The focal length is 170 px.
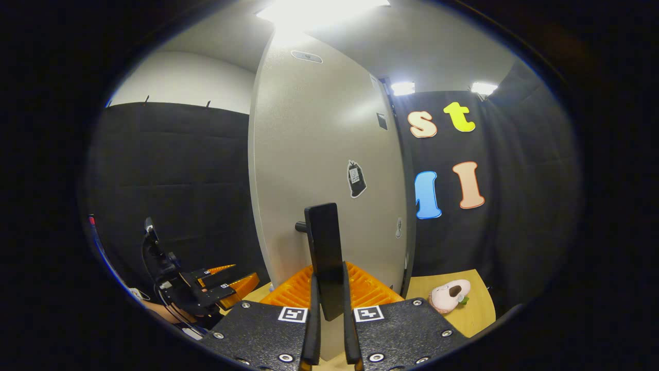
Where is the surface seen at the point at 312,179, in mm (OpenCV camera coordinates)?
(-17, -11, 155)

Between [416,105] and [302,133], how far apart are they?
115.4 centimetres

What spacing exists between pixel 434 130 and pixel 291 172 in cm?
107.7

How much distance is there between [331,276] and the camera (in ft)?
0.390

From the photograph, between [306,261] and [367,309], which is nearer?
[367,309]

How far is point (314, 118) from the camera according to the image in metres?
0.163

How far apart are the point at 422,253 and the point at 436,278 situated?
21.7cm

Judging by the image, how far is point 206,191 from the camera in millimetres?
719

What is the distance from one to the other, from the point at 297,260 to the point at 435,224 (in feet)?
3.100

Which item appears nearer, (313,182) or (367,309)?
(367,309)

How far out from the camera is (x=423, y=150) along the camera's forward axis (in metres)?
0.878

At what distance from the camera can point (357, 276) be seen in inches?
4.47

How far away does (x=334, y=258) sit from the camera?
12.4 cm

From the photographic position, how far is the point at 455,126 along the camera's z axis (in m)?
0.760

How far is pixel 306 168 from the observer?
15.1 centimetres

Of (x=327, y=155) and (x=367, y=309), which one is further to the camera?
(x=327, y=155)

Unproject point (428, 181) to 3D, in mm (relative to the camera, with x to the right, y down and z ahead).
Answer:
(574, -52, 846)
